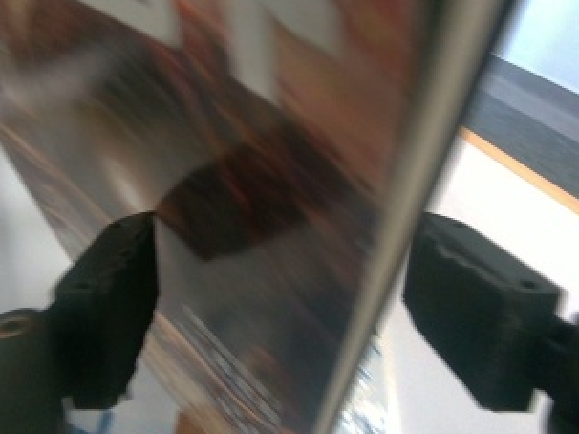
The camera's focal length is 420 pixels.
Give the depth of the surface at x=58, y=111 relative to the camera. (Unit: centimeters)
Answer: The surface at x=58, y=111 sits about 12.1 centimeters away.
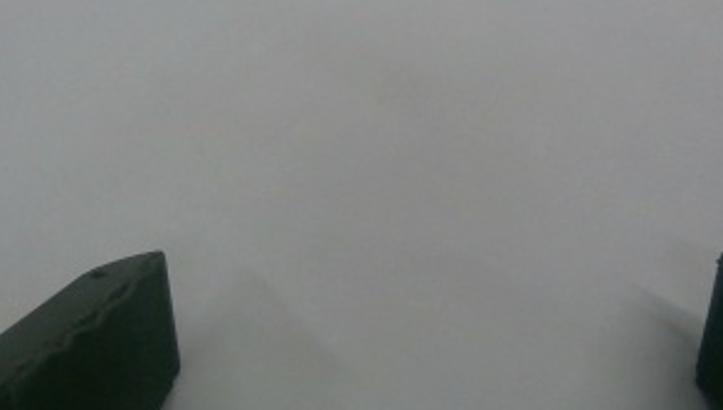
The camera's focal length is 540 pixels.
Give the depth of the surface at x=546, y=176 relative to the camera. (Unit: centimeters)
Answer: The surface at x=546, y=176 sits about 11.2 centimeters away.
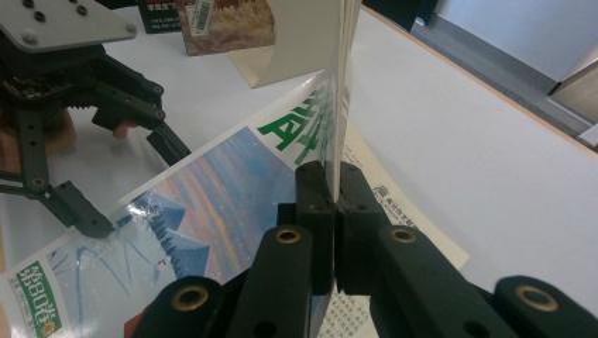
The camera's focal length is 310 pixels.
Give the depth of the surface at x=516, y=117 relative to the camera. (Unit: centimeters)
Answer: The surface at x=516, y=117 sits about 35.3 centimeters away.
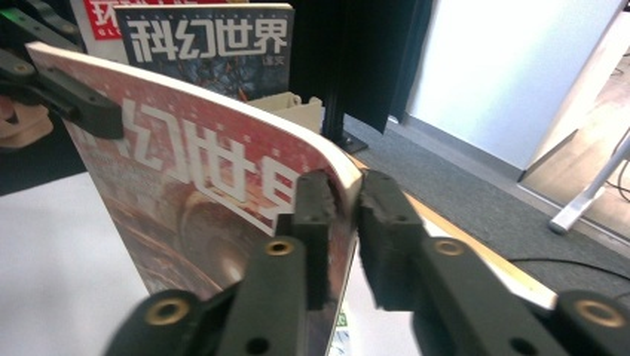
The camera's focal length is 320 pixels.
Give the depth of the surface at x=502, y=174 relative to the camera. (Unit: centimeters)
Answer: The surface at x=502, y=174 sits about 169.7 centimeters away.
